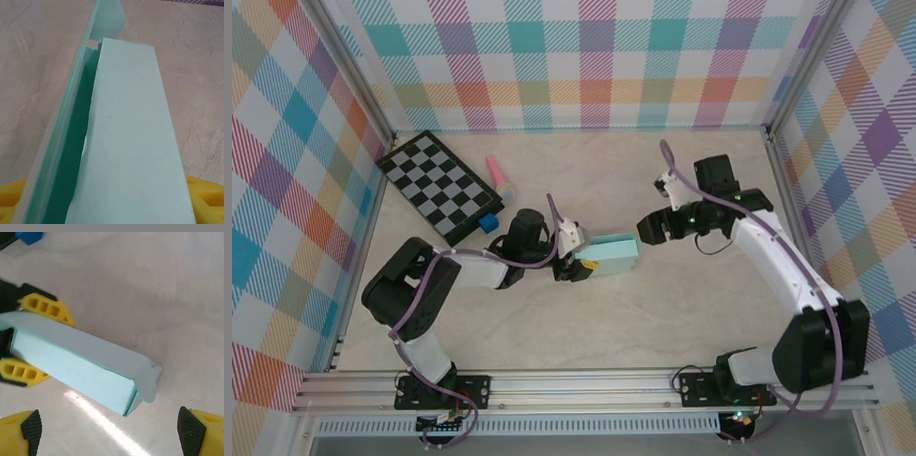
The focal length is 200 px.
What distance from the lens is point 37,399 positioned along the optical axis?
0.339 m

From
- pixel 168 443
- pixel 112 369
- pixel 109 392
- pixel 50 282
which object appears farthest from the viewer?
pixel 50 282

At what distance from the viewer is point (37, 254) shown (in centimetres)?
39.5

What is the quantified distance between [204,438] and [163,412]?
0.631 feet

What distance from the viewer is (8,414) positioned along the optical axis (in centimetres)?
36.3

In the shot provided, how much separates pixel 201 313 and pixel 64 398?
23.8cm

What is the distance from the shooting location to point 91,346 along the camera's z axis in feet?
0.549

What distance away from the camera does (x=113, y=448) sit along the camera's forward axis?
27.0cm

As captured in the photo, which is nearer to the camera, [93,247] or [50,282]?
[93,247]

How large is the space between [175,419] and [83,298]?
23.0 centimetres

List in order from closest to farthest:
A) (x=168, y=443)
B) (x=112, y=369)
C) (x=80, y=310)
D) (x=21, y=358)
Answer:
(x=112, y=369) < (x=21, y=358) < (x=168, y=443) < (x=80, y=310)

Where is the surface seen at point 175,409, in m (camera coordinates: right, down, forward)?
(0.080, 0.082, 0.245)

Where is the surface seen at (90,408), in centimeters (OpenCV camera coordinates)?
(-3.3, 9.8, 29.5)

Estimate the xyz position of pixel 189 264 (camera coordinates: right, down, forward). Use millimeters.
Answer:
(104, -107, 266)

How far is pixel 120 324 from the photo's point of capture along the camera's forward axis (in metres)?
0.295

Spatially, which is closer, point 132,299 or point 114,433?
point 114,433

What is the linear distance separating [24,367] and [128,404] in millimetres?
120

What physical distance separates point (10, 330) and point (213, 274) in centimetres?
26.1

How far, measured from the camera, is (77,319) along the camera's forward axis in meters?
0.329

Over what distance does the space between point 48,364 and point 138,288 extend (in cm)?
17.2

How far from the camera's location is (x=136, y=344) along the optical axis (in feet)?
0.917

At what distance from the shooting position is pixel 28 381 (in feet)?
0.695
